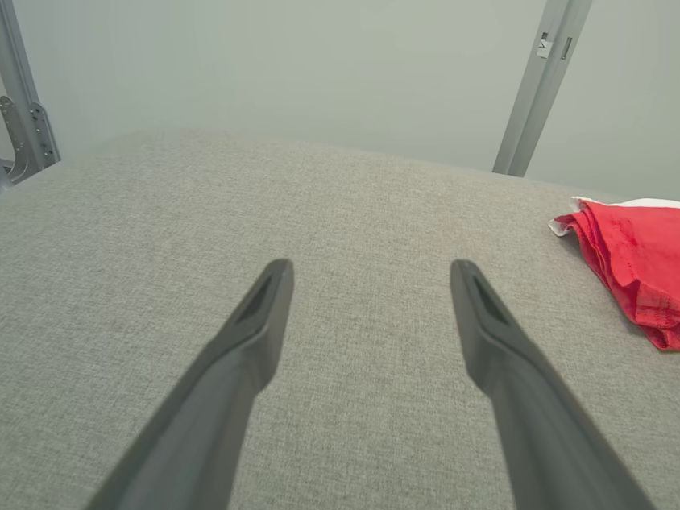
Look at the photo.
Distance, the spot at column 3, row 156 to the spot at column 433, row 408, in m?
1.047 m or so.
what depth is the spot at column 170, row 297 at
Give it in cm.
I'd say 23.4 cm.
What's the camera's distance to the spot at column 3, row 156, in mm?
Roughly 846 mm.
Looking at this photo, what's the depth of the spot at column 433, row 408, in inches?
That's 7.6 in.
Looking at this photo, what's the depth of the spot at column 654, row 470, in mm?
About 173 mm.
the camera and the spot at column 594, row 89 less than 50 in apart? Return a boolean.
true
